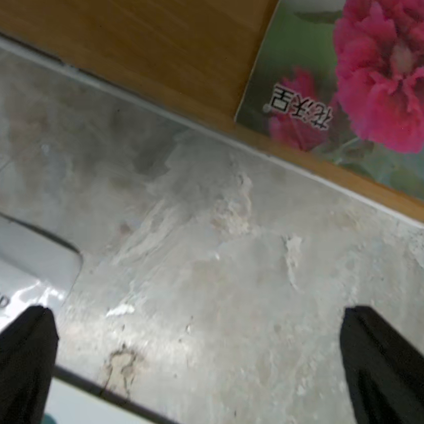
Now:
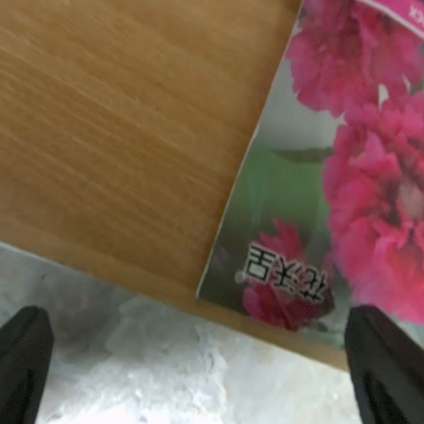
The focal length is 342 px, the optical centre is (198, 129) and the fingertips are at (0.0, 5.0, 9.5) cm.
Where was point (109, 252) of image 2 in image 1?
[170, 85]
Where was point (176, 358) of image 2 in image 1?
[215, 176]
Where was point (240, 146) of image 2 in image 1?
[269, 8]
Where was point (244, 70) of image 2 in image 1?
out of view
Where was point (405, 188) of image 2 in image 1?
[398, 48]
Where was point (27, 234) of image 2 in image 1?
[111, 68]
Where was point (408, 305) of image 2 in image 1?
[392, 137]
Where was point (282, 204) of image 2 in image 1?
[301, 56]
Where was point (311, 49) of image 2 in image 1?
out of view
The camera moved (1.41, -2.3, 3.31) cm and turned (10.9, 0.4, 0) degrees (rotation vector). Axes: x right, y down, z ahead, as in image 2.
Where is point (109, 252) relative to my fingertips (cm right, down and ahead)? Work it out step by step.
Match in image 1: (170, 85)
Lens distortion: small, but non-square pixels can throw off triangulation
Depth ≈ 10.7 cm
Right of the camera ≈ -2.8 cm
Down from the camera ≈ 3.6 cm
Offset = (right, down, depth) − fingertips = (-2.8, 3.6, 10.7) − (0.0, 5.0, 9.5) = (-2.8, -1.4, 1.2) cm
Between the fingers? no
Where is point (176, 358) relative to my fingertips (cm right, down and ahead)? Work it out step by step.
Match in image 1: (215, 176)
Lens distortion: small
With the camera's turn undone = (215, 176) rotated by (-10.9, -0.4, 0) degrees = (213, 245)
Shift in y = 245 − 358 = -113 px
Pixels from centre = 245 − 129 = 116 px
Depth = (focal length × move down − pixels from centre × move ahead) / shift = (342 × (-2.3) − 116 × 3.31) / (-113) = (-786.6 − 383.96) / (-113) = -1170.56 / (-113) = 10.4 cm
Right of the camera ≈ -0.7 cm
Down from the camera ≈ 6.5 cm
Offset = (right, down, depth) − fingertips = (-0.7, 6.5, 10.4) − (0.0, 5.0, 9.5) = (-0.7, 1.5, 0.9) cm
Between the fingers? maybe
